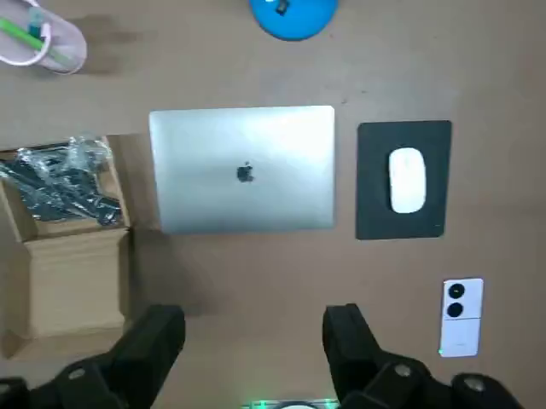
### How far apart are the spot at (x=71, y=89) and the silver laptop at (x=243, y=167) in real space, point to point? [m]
Approx. 0.309 m.

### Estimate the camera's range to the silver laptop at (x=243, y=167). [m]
Approx. 0.564 m.

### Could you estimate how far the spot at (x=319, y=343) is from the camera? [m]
Approx. 0.647 m.

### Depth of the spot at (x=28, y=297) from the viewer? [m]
Approx. 0.547 m.

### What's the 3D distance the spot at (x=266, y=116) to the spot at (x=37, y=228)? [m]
Approx. 0.452 m.

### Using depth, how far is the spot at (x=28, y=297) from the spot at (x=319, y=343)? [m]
Approx. 0.523 m.

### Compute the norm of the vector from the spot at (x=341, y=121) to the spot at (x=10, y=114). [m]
Approx. 0.552 m.

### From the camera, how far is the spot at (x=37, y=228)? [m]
Approx. 0.581 m.

